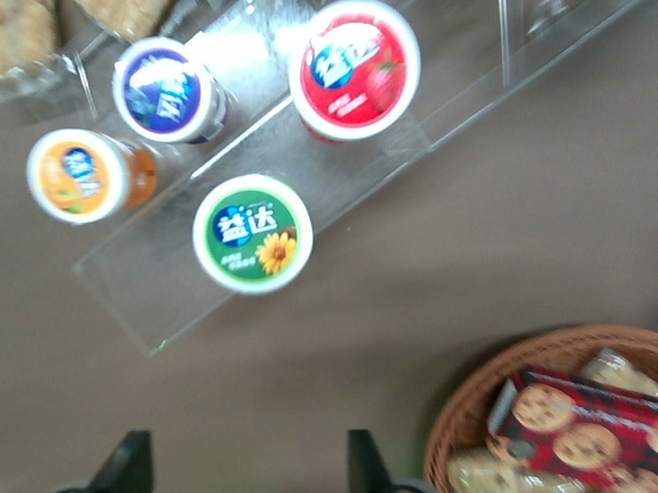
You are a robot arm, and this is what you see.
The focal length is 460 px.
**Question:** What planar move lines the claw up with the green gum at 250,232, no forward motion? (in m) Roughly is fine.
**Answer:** Left: 0.00 m, up: 0.07 m.

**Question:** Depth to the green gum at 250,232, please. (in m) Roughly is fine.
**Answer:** 0.21 m.

